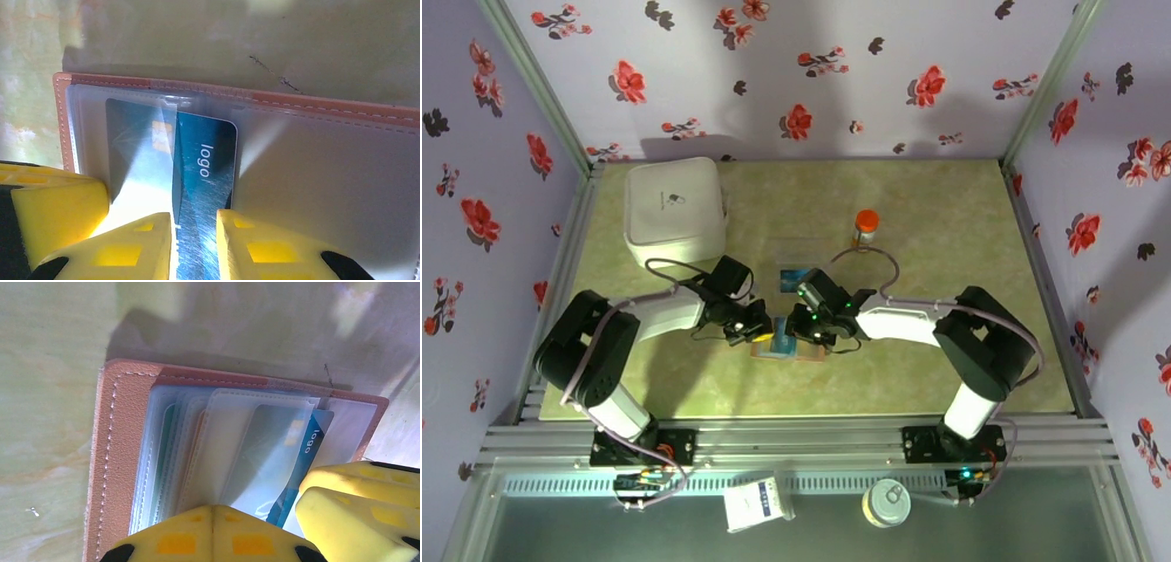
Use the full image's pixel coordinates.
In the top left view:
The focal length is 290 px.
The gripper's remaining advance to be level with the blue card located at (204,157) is 0.015 meters.
